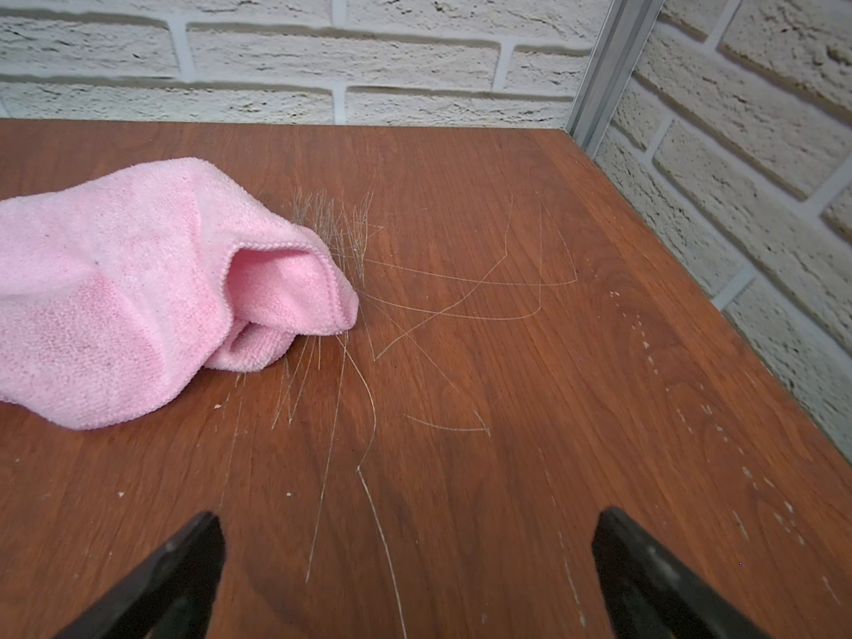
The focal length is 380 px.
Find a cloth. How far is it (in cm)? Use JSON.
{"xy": [83, 302], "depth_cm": 16.8}
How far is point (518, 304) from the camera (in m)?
0.24
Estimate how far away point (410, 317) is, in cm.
22.2
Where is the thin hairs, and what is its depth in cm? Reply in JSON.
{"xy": [345, 232], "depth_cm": 26.3}
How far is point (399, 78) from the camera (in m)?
0.36
